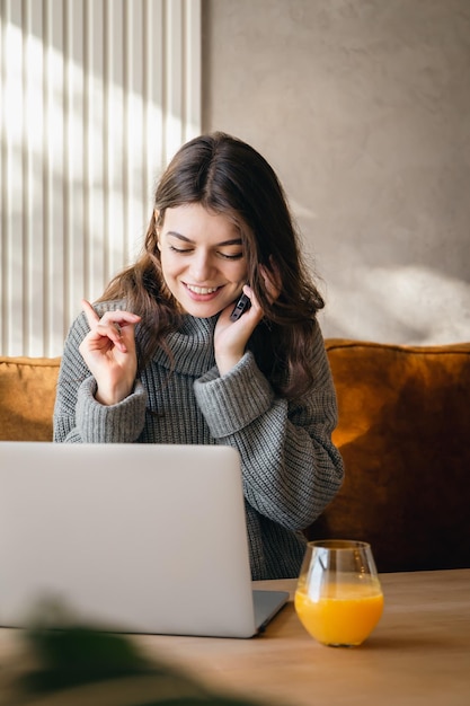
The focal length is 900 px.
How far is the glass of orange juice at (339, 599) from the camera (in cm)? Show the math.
Opposite edges: (339, 540), (339, 646)
Real span ~ 9.9 cm
Apparent span = 646 - 540 = 106 px
Depth = focal length * real span / apparent span = 900 * 9.9 / 106 = 84.1 cm
